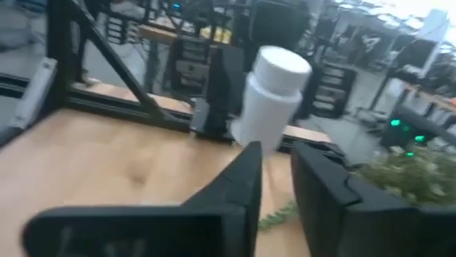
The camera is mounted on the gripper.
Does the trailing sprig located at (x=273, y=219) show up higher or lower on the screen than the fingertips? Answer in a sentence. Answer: In the photo, the trailing sprig located at (x=273, y=219) appears lower than the fingertips.
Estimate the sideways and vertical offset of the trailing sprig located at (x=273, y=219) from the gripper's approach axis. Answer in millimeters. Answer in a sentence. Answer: The alignment correction needed for the trailing sprig located at (x=273, y=219) in the end effector's frame is 21 millimeters right and 274 millimeters down.
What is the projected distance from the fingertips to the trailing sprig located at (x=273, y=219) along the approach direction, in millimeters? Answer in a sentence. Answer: The approach-axis offset between the TCP and the trailing sprig located at (x=273, y=219) is 258 millimeters.
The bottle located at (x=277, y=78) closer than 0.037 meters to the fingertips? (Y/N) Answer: N
